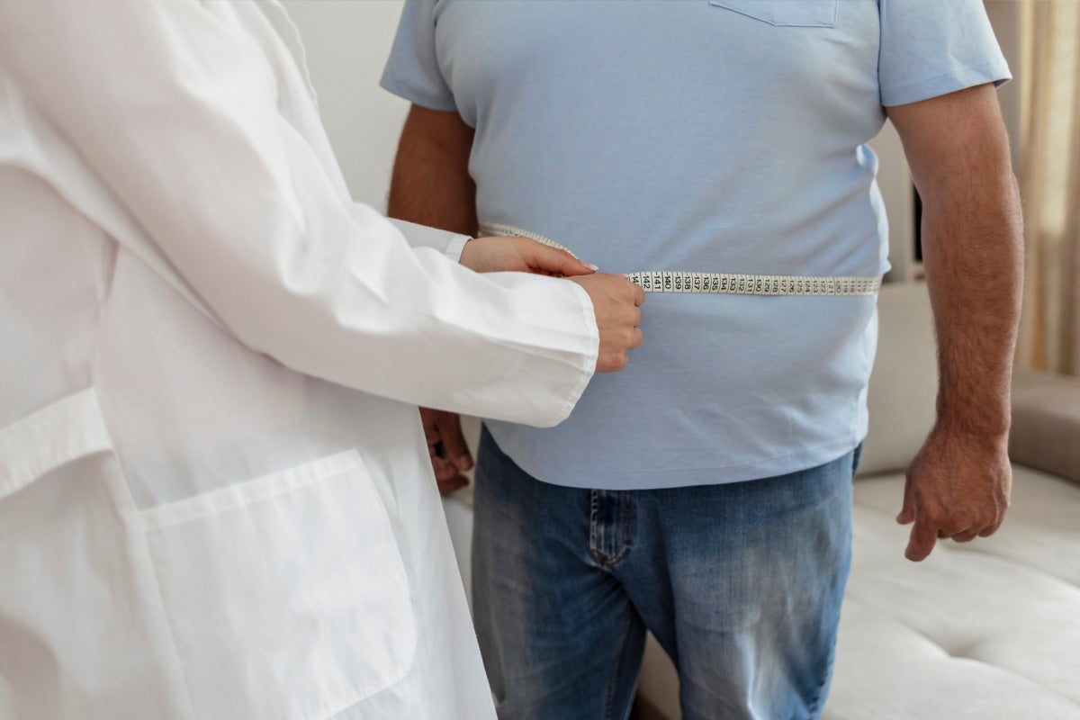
1. What depth would a depth sensor at the camera report for the measuring tape? Tell me briefly.
Somewhere near 1281 mm.
2. what is distance of the spot at pixel column 0, row 187 to the camera
Answer in a sentence.
It's 991 mm away.
3. Need depth of the spot at pixel column 611, row 177 from the camera. Tell me briefly.
About 1280 mm from the camera.
4. How far does the camera sit from the spot at pixel column 402, row 316? Tell me briefly.
Close to 1018 mm.
5. What's the camera's distance to the spot at pixel column 274, row 467? Tell me briefly.
1044 mm, roughly.
